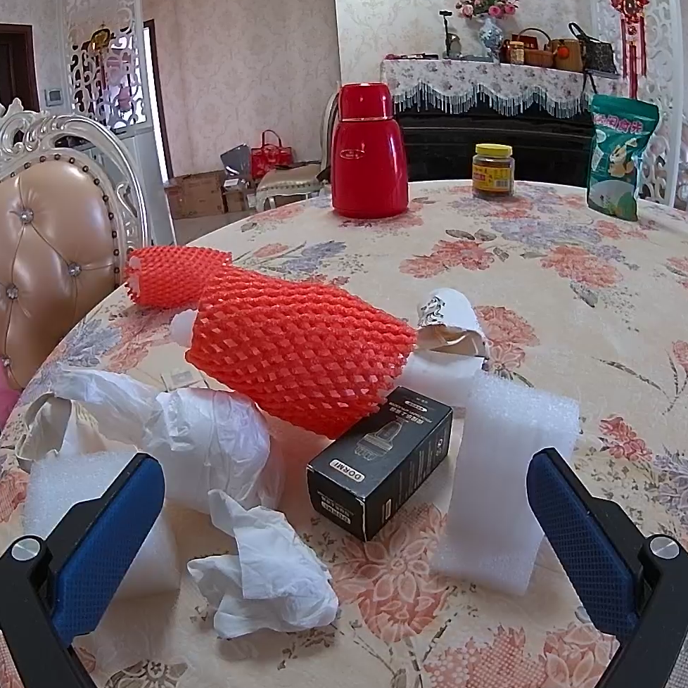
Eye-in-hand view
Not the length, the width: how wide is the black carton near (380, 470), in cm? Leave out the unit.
5
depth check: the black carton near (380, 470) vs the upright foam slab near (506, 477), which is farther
black carton
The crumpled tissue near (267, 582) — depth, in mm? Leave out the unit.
158
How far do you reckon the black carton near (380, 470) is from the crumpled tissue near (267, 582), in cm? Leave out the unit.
8
